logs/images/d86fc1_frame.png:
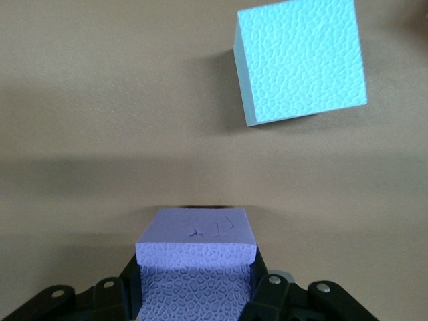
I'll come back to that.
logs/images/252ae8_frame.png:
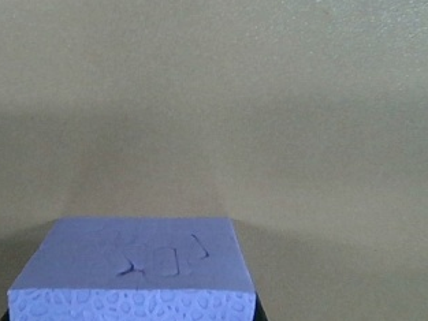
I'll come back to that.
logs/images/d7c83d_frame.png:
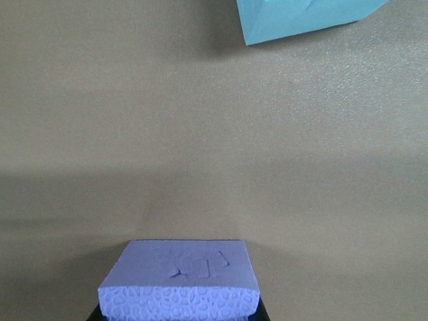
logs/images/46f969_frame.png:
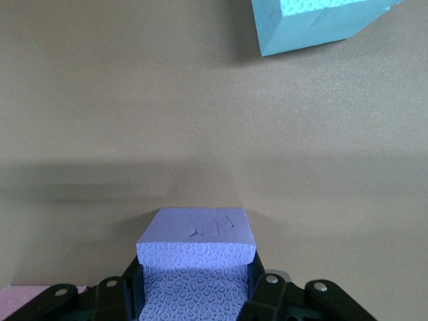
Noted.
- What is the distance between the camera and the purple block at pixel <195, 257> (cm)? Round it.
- 12cm
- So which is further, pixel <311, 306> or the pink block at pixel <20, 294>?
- the pink block at pixel <20, 294>
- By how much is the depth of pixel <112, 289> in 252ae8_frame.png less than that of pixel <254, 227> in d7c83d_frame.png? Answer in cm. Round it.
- 6cm
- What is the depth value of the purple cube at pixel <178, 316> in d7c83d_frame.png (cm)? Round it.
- 12cm
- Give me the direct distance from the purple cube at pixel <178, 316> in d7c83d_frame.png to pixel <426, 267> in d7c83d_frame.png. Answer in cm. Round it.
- 14cm
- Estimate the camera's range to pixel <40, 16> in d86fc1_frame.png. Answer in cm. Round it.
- 19cm
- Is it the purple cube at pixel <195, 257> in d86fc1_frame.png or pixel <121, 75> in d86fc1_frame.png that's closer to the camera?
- the purple cube at pixel <195, 257> in d86fc1_frame.png
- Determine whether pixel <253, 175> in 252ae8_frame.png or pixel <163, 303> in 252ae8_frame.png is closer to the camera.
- pixel <163, 303> in 252ae8_frame.png
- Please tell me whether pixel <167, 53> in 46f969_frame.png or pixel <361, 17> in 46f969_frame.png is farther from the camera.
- pixel <167, 53> in 46f969_frame.png
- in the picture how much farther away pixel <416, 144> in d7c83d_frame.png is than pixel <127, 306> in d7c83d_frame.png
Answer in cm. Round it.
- 6cm
